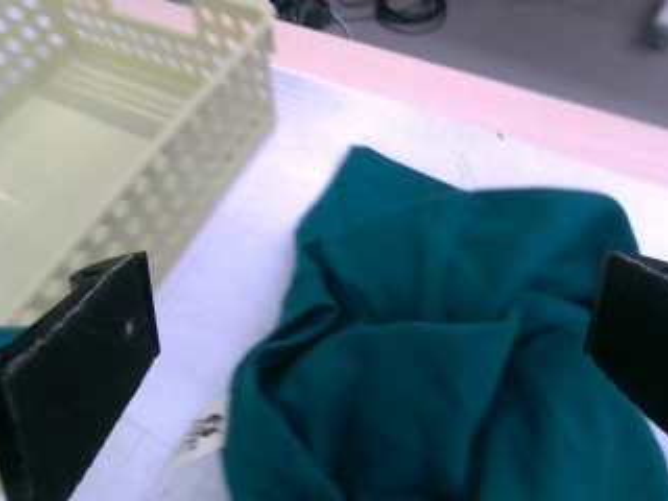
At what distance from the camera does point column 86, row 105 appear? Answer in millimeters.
335 mm
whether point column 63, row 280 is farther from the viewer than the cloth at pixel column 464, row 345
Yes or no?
yes
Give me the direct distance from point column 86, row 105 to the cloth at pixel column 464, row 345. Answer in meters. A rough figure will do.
0.33 m
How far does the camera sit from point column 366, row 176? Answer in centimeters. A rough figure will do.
29 cm
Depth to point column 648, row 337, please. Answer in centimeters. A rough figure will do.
8 cm
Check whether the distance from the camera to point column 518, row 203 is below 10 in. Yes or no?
yes
